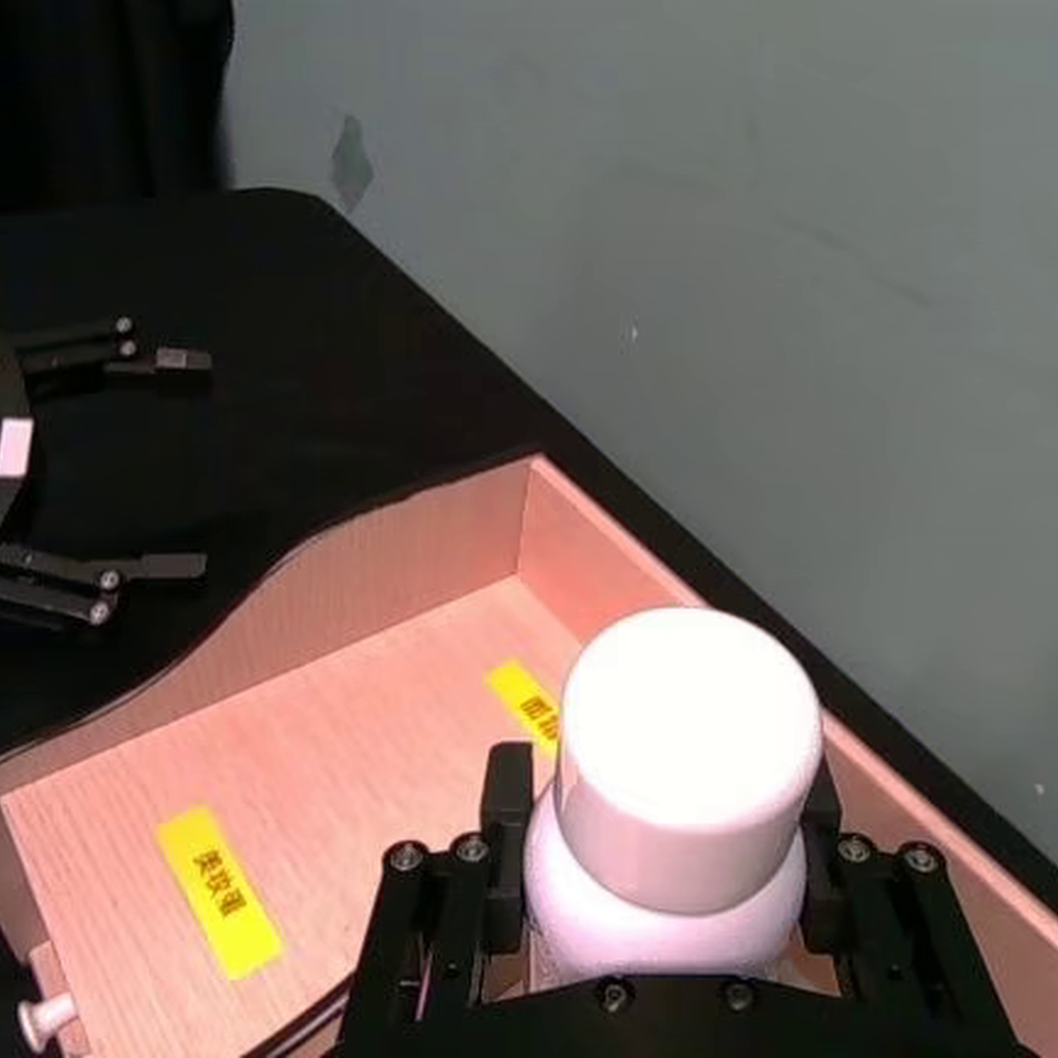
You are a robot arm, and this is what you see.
Prompt: is the white cap @ (692, 741) thinner than 1.8 inches across
Answer yes or no.
Response: Yes.

Prompt: The white cap @ (692, 741) — depth (inches)?
Response: 4.6 inches.

